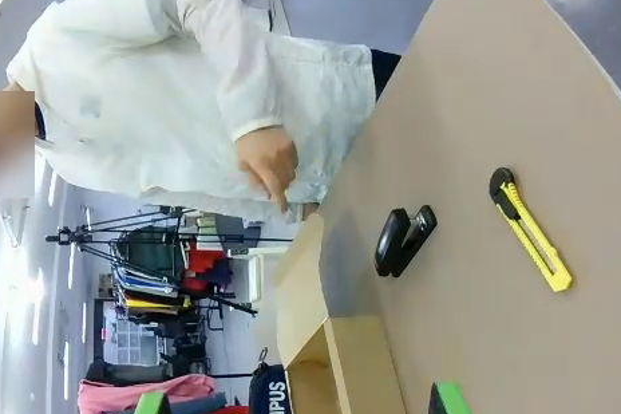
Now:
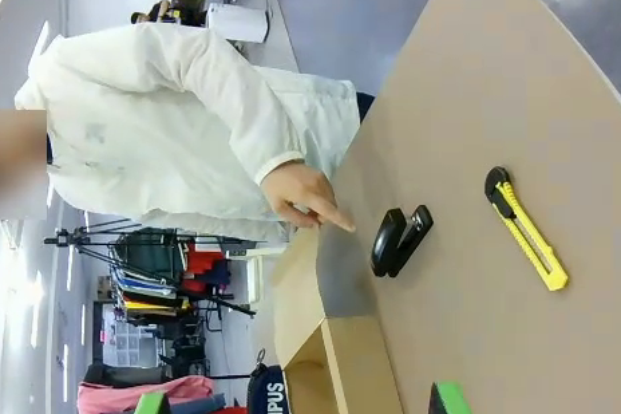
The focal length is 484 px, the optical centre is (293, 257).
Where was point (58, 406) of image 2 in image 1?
[58, 404]
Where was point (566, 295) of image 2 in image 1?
[570, 296]
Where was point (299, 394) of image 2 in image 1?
[301, 393]
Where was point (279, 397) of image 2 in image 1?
[281, 396]
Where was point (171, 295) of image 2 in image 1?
[173, 293]
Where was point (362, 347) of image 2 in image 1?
[364, 347]
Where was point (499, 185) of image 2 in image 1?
[504, 186]
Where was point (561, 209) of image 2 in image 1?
[565, 210]
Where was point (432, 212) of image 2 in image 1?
[436, 212]
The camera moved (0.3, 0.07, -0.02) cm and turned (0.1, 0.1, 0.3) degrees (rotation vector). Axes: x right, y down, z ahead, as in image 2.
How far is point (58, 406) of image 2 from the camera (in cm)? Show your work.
In image 1: (58, 404)
Lens distortion: too large to triangulate
Depth by eye ≈ 653.2 cm
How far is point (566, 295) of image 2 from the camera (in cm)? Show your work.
In image 1: (570, 296)
Lens distortion: too large to triangulate
Depth by eye ≈ 38.6 cm
